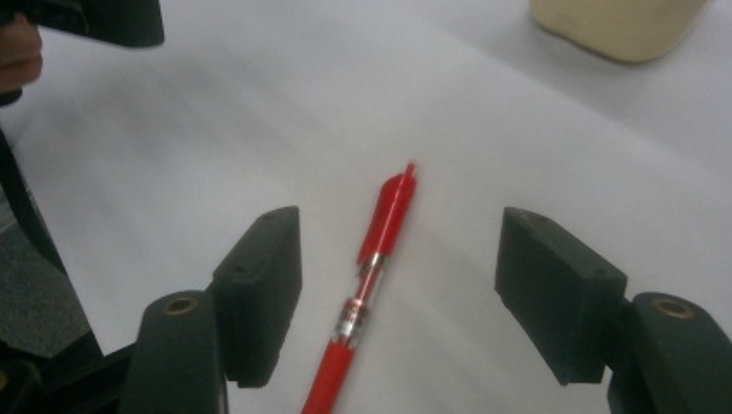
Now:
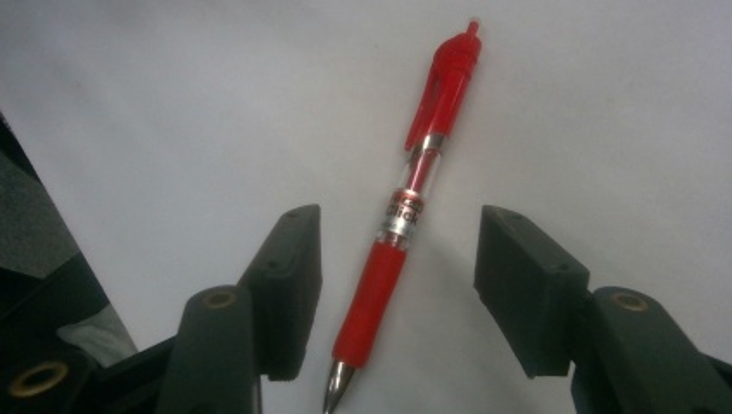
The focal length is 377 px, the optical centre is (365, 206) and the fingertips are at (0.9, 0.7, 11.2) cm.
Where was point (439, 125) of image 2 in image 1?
[383, 245]
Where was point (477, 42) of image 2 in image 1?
[413, 181]
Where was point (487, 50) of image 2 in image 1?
[423, 183]
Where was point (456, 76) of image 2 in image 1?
[396, 208]
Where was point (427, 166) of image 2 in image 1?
[372, 279]
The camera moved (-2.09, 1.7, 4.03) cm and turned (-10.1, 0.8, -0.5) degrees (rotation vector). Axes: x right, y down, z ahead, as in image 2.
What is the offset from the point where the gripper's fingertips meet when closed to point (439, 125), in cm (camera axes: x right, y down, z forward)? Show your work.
In image 1: (383, 245)
Lens distortion: small
With the camera's turn undone = (383, 245) rotated by (10.1, -0.8, 0.5) degrees = (378, 178)
Disparity in x = 378 - 439 = -61 px
Pixels from centre = 378 - 365 = 13 px
Depth = (focal length * move right - pixels from centre * move ahead) / disparity = (377 * (-2.09) - 13 * 4.03) / (-61) = (-787.93 - 52.39) / (-61) = -840.32 / (-61) = 13.8 cm
Right of the camera = (x - centre x) * depth / focal length = (439 - 365) * 13.8 / 377 = 2.7 cm
Down from the camera = (y - centre y) * depth / focal length = (125 - 206) * 13.8 / 377 = -3.0 cm
From the fingertips = (right, down, depth) - fingertips = (2.7, -3.0, 13.8) - (0.9, 0.7, 11.2) = (1.8, -3.7, 2.6) cm
Would the fingertips close on that exact spot? no
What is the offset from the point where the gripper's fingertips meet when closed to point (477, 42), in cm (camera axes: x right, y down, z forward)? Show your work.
In image 1: (413, 181)
Lens distortion: small
With the camera's turn undone = (413, 181) rotated by (10.1, -0.8, 0.5) degrees = (409, 113)
Disparity in y = 113 - 42 = 71 px
Pixels from centre = 113 - 206 = -93 px
Depth = (focal length * move down - pixels from centre * move ahead) / disparity = (377 * 1.7 - (-93) * 4.03) / 71 = (640.9 - (-374.79)) / 71 = 1015.69 / 71 = 14.3 cm
Right of the camera = (x - centre x) * depth / focal length = (477 - 365) * 14.3 / 377 = 4.2 cm
Down from the camera = (y - centre y) * depth / focal length = (42 - 206) * 14.3 / 377 = -6.2 cm
From the fingertips = (right, down, depth) - fingertips = (4.2, -6.2, 14.3) - (0.9, 0.7, 11.2) = (3.3, -6.9, 3.1) cm
Would the fingertips close on that exact spot? no
